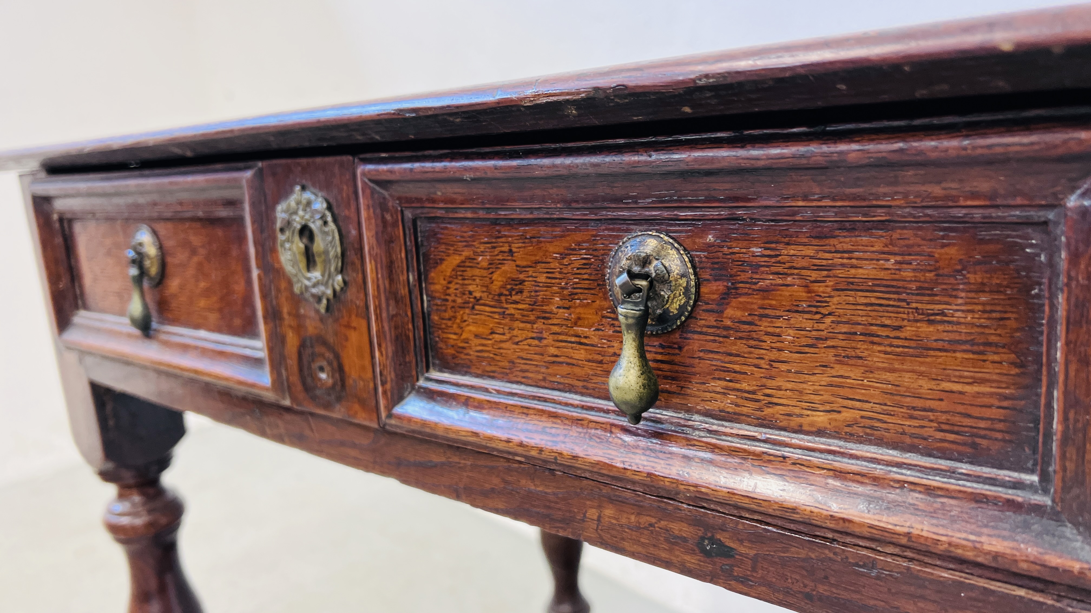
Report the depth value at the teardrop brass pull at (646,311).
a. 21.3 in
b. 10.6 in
b
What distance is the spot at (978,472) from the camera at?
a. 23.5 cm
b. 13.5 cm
a
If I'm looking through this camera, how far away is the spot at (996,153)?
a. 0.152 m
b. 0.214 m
b
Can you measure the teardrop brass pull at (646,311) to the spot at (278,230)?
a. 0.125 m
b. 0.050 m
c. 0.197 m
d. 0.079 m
c
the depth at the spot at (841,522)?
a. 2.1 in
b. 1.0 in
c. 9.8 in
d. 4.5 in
c
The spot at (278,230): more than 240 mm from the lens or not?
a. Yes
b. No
a
